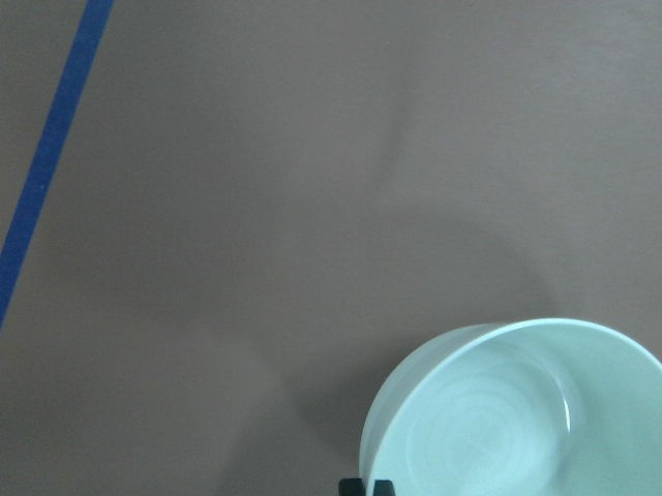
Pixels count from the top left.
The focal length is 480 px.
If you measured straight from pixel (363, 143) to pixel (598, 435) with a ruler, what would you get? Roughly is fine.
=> 6 inches
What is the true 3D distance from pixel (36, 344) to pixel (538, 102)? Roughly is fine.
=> 9 inches
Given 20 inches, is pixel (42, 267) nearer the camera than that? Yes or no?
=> Yes
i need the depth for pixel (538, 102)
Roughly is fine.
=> 8 inches
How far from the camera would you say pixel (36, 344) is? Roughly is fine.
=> 8 inches
